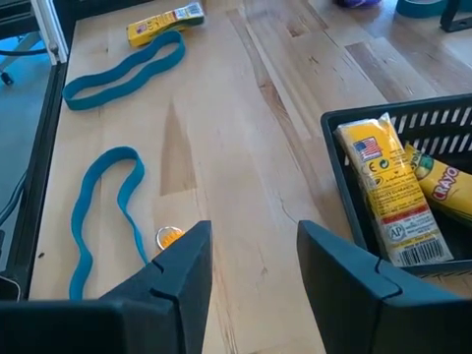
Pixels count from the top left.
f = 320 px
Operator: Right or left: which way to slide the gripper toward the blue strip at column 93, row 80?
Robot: I'd say left.
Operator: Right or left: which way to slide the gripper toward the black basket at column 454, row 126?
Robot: I'd say right.
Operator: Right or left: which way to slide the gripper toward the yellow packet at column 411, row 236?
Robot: I'd say right.
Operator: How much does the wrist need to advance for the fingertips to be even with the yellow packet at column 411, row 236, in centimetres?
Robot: 6.3 cm more.
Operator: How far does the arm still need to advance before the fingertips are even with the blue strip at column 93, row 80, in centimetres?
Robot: Close to 28.0 cm.
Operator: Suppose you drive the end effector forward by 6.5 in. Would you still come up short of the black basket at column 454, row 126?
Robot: No
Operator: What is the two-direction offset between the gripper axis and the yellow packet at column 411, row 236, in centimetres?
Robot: Shift 9.4 cm right and 4.1 cm down.
